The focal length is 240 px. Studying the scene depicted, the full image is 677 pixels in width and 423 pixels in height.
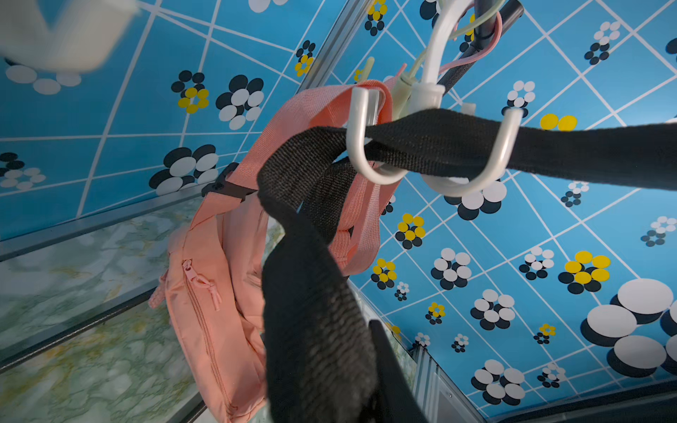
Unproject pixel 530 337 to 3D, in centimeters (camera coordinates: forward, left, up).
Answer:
(60.0, -45.6, -32.9)

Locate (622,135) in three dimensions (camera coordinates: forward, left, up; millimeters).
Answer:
(72, -84, 18)

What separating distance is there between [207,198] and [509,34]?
1.922 feet

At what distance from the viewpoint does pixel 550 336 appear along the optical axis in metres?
0.58

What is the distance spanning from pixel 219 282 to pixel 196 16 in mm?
358

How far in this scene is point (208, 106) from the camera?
0.46 meters

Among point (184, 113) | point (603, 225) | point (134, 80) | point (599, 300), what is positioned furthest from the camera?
point (599, 300)

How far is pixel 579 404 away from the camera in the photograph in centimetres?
58.2

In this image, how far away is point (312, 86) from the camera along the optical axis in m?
0.62

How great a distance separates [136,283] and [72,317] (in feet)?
0.25

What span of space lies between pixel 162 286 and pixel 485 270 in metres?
0.66

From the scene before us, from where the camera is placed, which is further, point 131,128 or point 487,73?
point 487,73

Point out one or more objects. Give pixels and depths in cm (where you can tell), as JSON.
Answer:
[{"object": "peach bag", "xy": [216, 279], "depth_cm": 34.8}, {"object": "white hook", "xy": [427, 95]}]

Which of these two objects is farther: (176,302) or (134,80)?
(134,80)

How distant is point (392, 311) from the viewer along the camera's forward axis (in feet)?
2.49

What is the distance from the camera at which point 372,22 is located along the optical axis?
54.8 cm

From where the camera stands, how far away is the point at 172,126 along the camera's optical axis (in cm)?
43.4

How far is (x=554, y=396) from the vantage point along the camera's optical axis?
2.013 ft
